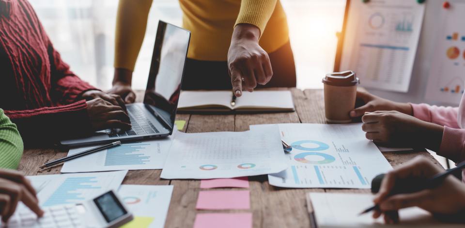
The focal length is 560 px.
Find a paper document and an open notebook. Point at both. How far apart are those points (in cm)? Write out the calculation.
Paper document: pixel (328, 156), depth ~ 109.4 cm
Open notebook: pixel (240, 102), depth ~ 139.6 cm
Gap in the image plane ~ 20.3 cm
Depth gap = 139.6 - 109.4 = 30.2 cm
Distance = sqrt(gap in the image plane**2 + depth gap**2) = sqrt(20.3**2 + 30.2**2) = 36.4 cm
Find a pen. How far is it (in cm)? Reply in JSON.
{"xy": [80, 154], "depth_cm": 111.3}
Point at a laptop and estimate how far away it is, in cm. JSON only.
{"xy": [154, 94], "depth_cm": 136.3}
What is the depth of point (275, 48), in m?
1.53
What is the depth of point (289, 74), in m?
1.57
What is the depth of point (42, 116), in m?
1.17
